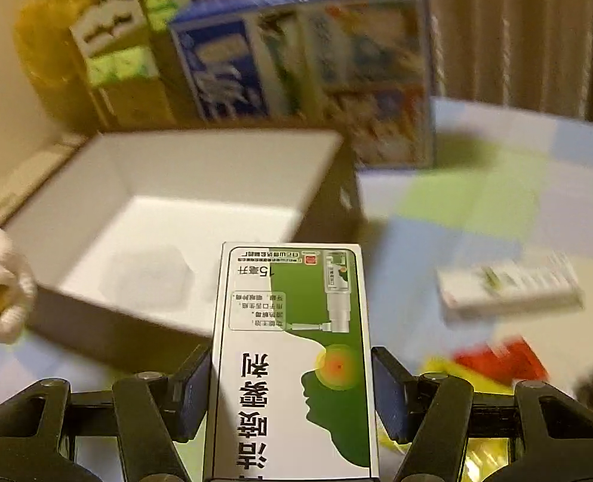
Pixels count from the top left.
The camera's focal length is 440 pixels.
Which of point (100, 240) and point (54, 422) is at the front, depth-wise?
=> point (54, 422)
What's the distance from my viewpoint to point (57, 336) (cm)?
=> 41.3 centimetres
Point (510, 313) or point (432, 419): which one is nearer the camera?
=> point (432, 419)
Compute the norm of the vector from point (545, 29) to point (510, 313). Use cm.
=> 131.4 centimetres
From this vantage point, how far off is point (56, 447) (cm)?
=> 6.1 centimetres
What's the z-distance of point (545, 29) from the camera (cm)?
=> 119.6 centimetres
